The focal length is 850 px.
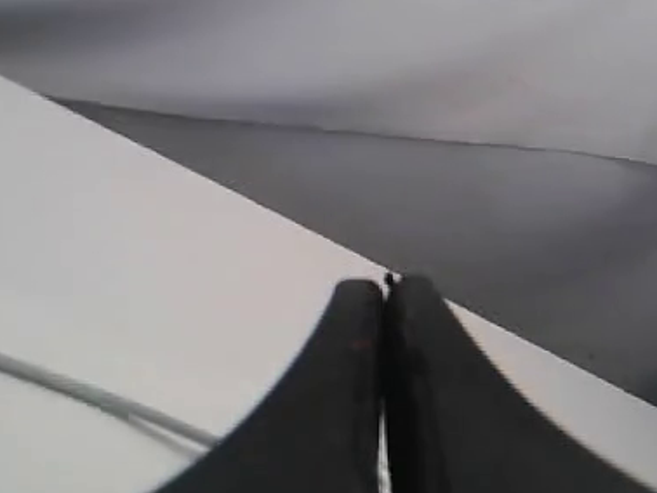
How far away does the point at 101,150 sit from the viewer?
65.2 cm

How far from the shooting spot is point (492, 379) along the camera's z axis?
9.0 cm

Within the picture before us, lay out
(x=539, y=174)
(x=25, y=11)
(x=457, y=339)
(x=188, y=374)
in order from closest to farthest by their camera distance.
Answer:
(x=457, y=339), (x=188, y=374), (x=25, y=11), (x=539, y=174)

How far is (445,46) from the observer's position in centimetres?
88.3

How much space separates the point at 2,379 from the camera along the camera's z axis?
43.3 cm

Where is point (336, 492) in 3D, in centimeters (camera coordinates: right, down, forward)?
(0.1, 1.8, 6.7)

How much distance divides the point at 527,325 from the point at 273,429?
1.033m

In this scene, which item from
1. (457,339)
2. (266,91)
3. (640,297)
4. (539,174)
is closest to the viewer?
(457,339)

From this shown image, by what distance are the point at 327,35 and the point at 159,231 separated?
1.152 ft

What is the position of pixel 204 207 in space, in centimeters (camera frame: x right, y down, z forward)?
(-9.5, -3.0, 66.5)

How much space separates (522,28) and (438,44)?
91mm

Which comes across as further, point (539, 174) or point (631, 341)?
point (631, 341)

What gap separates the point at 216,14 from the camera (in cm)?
84.1

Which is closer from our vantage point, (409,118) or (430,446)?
(430,446)

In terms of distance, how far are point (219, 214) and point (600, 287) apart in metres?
0.574

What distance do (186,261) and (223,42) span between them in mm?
340

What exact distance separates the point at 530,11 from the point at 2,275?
23.82 inches

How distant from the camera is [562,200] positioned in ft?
3.242

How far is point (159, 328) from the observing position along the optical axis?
20.67 inches

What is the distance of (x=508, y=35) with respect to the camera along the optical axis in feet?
2.895

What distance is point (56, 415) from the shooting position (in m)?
0.433

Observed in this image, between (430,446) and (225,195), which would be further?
(225,195)

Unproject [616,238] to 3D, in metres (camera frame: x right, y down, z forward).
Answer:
(0.346, -0.009, 1.019)
